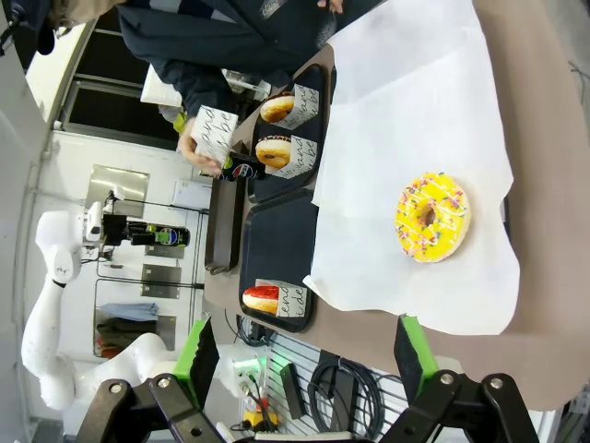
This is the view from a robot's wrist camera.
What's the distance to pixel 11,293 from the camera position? 2476 millimetres
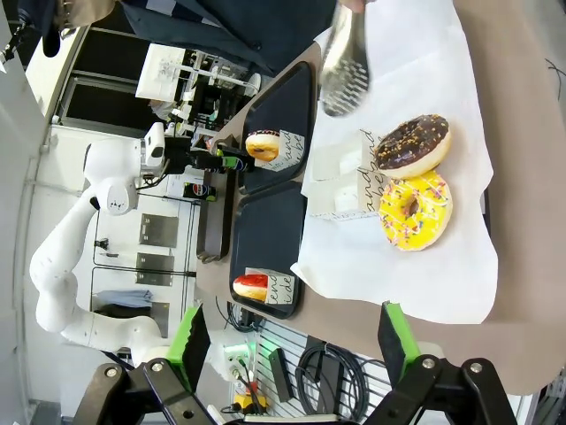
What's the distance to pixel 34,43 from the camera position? 2614 millimetres
